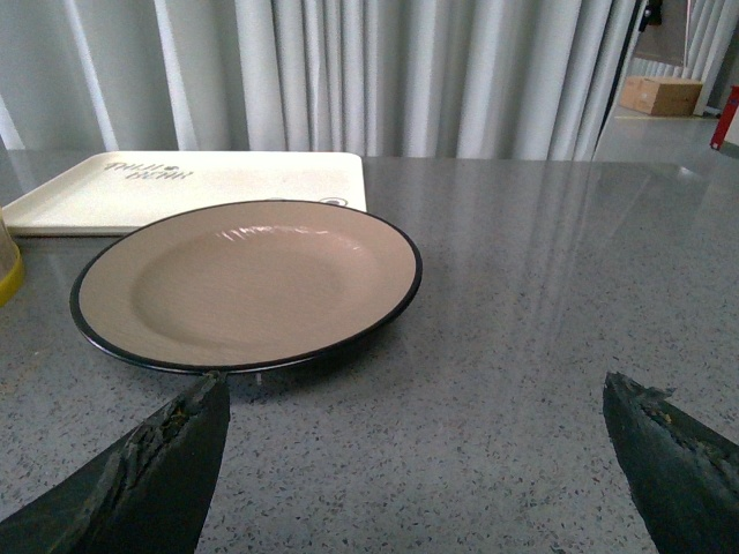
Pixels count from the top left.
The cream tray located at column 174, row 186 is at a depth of 58.3cm.
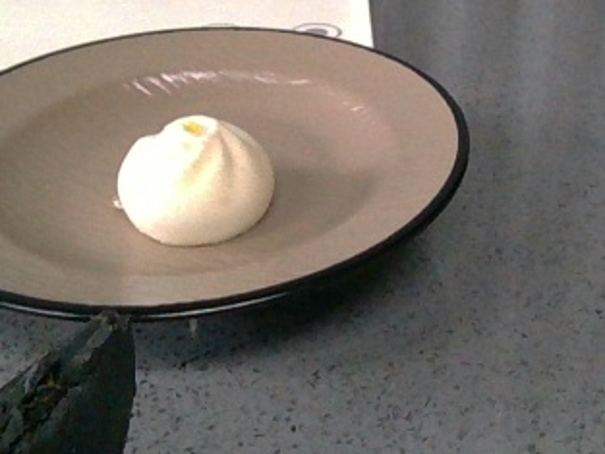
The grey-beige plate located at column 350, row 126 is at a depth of 34.8cm.
